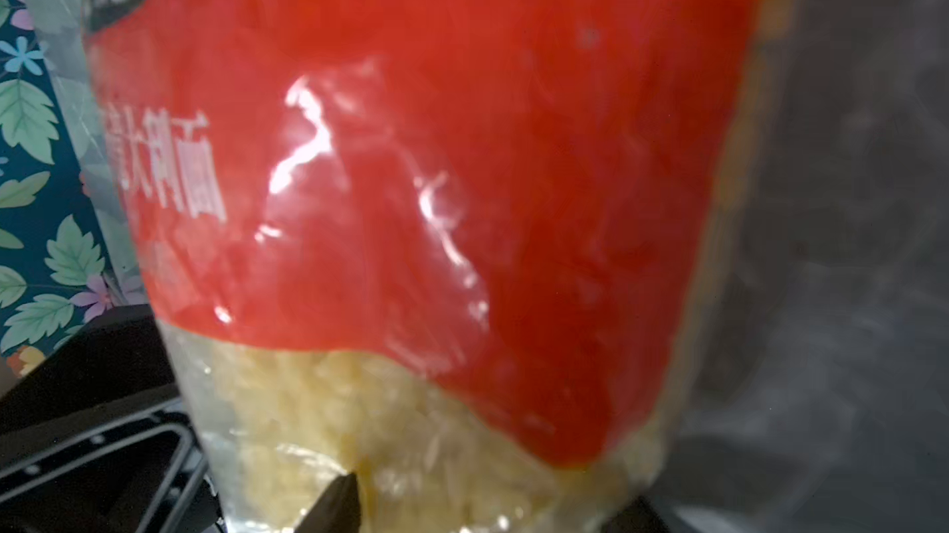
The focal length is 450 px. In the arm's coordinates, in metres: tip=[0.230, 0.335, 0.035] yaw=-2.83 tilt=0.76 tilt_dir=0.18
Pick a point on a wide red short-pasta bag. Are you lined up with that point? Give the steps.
Wide red short-pasta bag: at (427, 69)
Where the gripper would land, going straight down: (472, 497)
Gap right in the image ≈ 0.007 m (as if seen from straight overhead; perspective puts the point's pixel left of the landing spot)
Gap up in the image ≈ 0.080 m
Image right, in the arm's axes = (cos(yaw), sin(yaw)) = (cos(-2.83), sin(-2.83)) = (-0.952, -0.307)
Image up, in the arm's axes = (-sin(yaw), cos(yaw)) = (0.307, -0.952)
Move = gap right · image right + gap up · image up = 0.007 · (-0.952, -0.307) + 0.080 · (0.307, -0.952) = (0.018, -0.078) m
New position = tip + move = (0.230, 0.335) + (0.018, -0.078) = (0.248, 0.257) m
Length of the move = √(0.018² + (-0.078)²) = 0.080 m
Lined up (within 0.02 m)? 0.080 ≥ 0.02, so no
